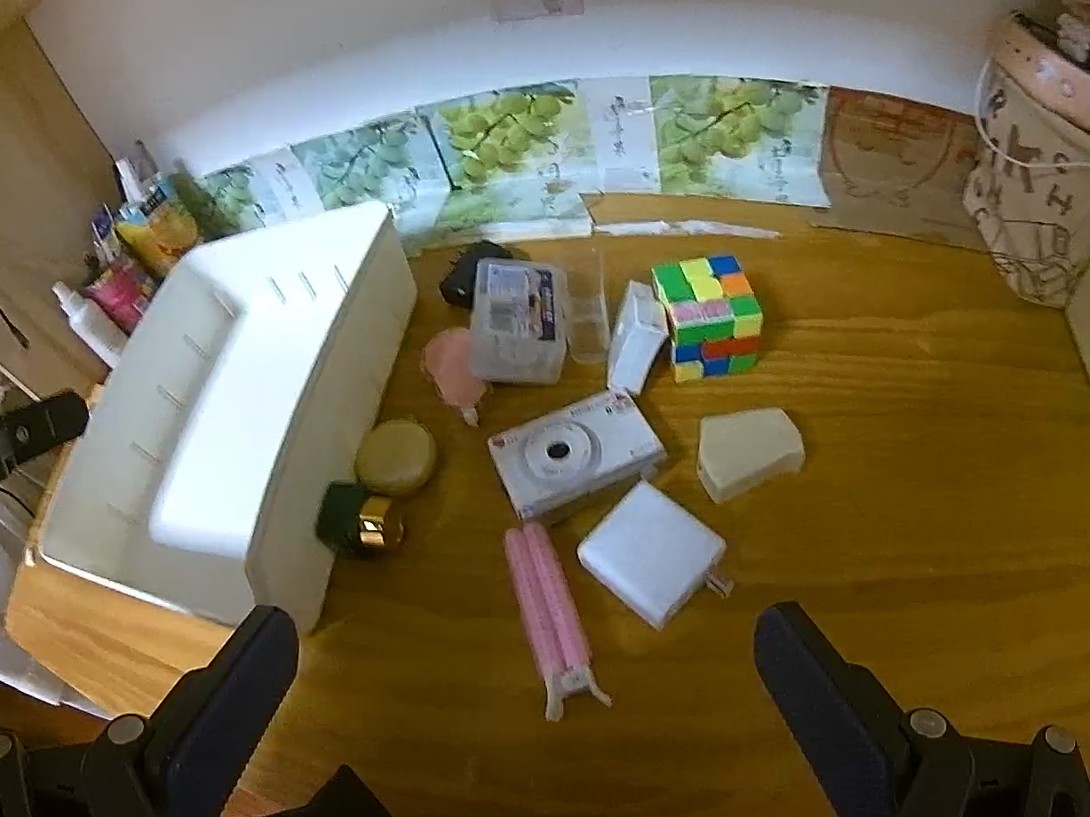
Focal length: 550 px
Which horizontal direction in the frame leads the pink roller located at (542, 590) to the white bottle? left
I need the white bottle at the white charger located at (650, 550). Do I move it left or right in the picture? right
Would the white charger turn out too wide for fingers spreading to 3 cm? yep
